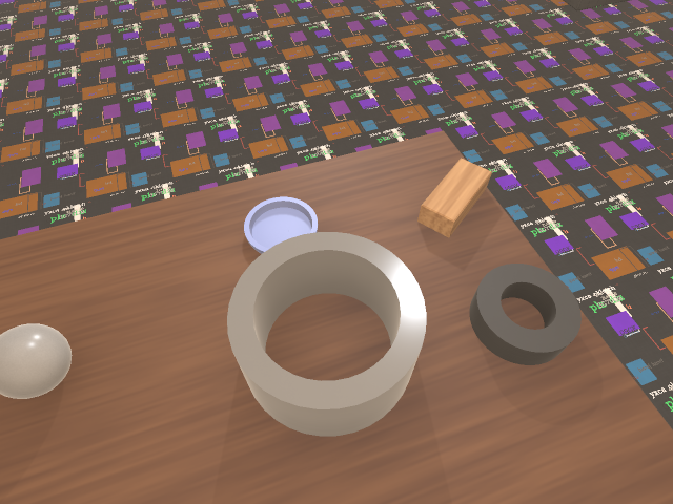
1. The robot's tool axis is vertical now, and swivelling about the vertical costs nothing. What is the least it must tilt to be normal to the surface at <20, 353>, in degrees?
23°
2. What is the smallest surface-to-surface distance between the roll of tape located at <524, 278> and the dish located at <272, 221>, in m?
0.113 m
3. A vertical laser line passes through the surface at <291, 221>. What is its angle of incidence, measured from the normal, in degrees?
0°
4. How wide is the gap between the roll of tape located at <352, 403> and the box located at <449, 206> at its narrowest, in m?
0.066 m
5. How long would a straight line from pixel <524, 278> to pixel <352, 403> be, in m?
0.141 m
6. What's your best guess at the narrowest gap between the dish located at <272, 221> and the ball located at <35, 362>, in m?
0.121 m
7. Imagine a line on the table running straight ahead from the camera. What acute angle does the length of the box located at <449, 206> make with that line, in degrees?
37°
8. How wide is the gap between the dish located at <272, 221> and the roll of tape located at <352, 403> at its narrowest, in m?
0.019 m
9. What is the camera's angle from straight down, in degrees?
36°
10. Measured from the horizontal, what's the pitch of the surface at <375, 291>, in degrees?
90°
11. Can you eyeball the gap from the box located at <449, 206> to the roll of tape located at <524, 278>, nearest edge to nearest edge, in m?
0.043 m
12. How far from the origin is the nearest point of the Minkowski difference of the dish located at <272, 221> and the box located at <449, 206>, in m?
0.073 m
